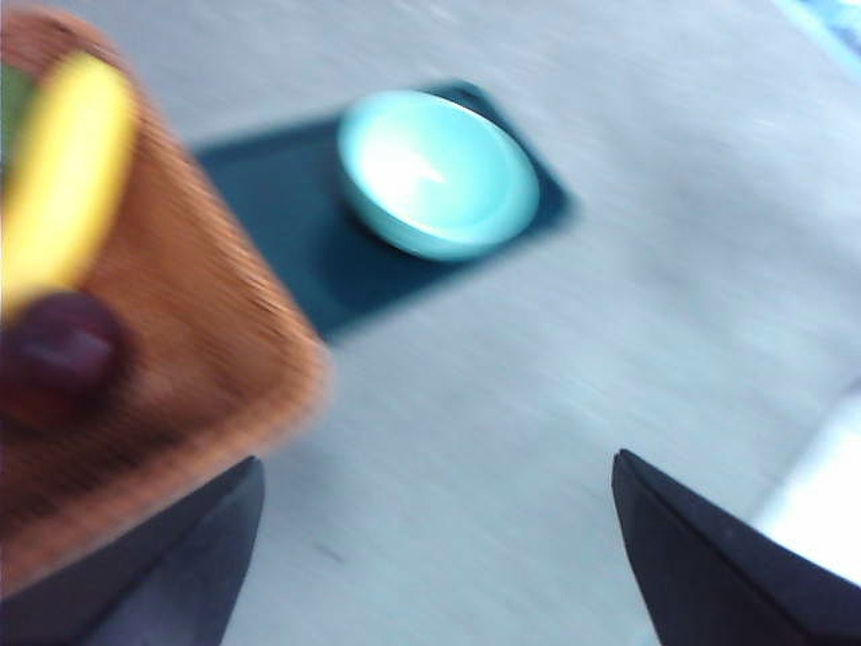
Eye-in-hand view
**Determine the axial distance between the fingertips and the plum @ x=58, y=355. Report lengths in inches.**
The plum @ x=58, y=355 is 5 inches ahead.

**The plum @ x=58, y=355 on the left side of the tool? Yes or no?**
yes

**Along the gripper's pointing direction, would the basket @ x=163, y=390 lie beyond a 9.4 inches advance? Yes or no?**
no

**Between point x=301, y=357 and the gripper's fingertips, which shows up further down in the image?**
In the image, the gripper's fingertips appear further down.

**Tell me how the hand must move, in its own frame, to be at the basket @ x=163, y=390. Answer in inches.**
Go 6 inches to the left, 3 inches down and 7 inches forward.

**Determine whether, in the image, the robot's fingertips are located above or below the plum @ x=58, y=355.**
In the image, the robot's fingertips are below the plum @ x=58, y=355.

